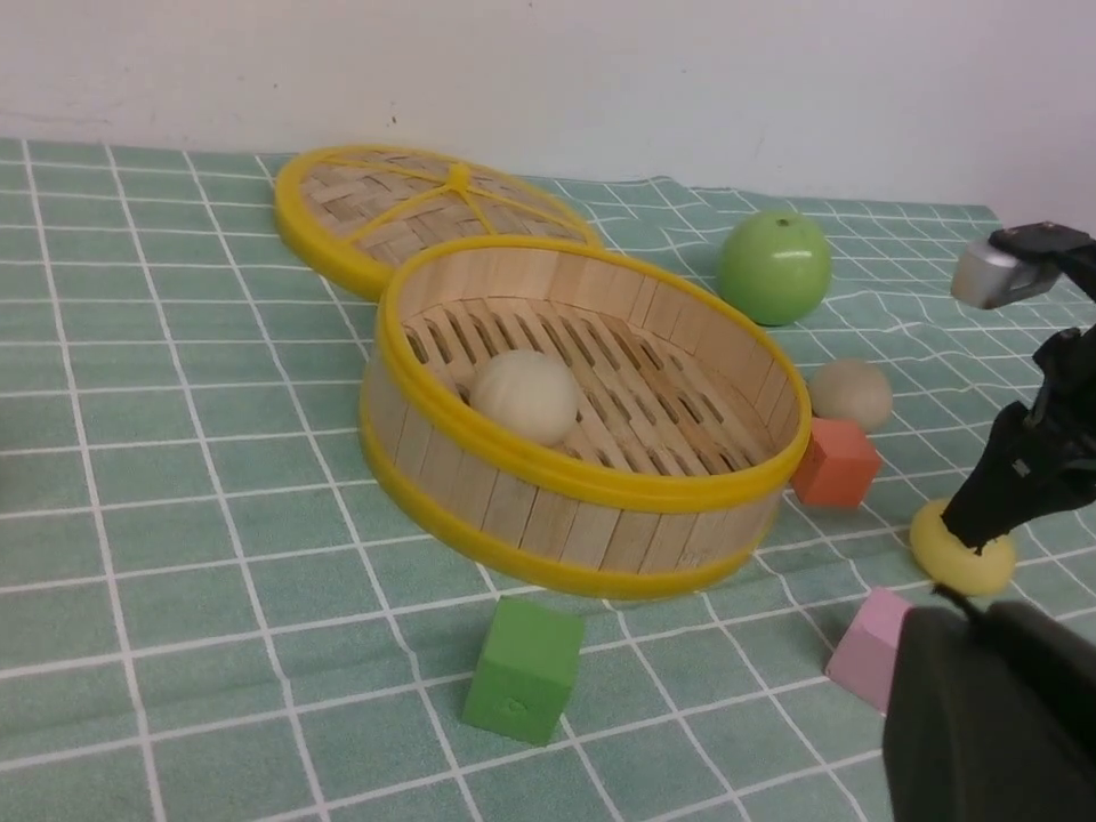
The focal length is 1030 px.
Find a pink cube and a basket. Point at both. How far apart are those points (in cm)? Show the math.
Pink cube: at (862, 663), depth ≈ 43.8 cm
Basket: at (623, 515), depth ≈ 42.7 cm
Difference in the image plane ≈ 12.0 cm
Depth difference = 43.8 - 42.7 = 1.1 cm
Straight-line distance = √(difference in the image plane² + depth difference²) = √(12.0² + 1.1²) = 12.1 cm
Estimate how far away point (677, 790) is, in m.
0.380
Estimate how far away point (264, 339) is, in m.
0.539
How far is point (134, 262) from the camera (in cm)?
56.4
